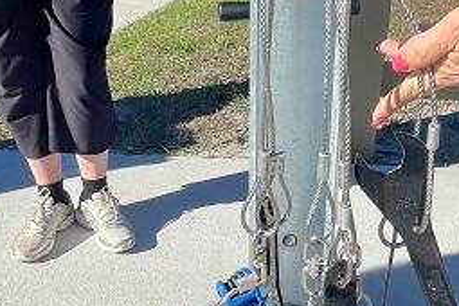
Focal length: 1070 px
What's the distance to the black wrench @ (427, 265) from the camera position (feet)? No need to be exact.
Its depth is about 3 feet.
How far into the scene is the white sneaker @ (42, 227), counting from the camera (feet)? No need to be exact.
About 5 feet from the camera.
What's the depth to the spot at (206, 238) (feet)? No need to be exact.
Around 6 feet.
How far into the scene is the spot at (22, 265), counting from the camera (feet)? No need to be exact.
Close to 5 feet.
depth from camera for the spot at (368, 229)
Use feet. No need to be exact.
That's 6 feet.
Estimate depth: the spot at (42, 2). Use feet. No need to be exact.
About 5 feet.
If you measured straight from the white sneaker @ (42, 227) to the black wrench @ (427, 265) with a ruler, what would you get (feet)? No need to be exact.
About 3 feet.
